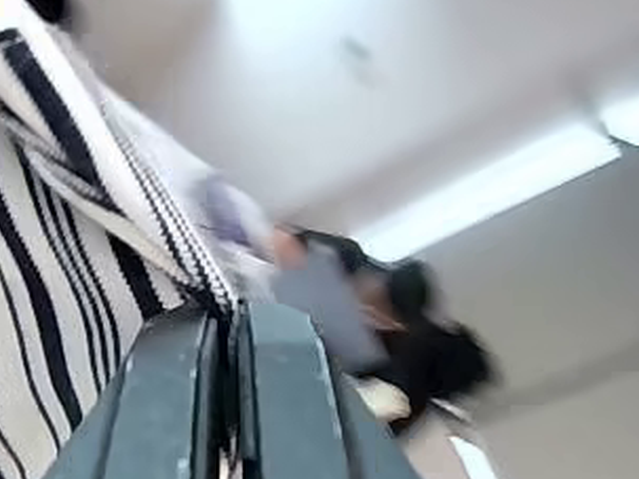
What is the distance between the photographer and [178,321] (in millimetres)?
81

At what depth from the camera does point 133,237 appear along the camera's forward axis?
0.09 metres

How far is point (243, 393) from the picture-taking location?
7.0 centimetres

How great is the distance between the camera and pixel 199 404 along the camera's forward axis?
0.07 metres

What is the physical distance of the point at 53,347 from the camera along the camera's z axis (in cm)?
11.6

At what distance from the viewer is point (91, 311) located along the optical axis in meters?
0.11

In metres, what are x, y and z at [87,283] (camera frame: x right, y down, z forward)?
(-0.042, 0.008, 0.110)

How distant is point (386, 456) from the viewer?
0.212ft

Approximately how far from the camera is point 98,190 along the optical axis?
86 mm

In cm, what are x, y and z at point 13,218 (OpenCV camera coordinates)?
(-5.6, -0.4, 11.2)

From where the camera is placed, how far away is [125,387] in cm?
6.9
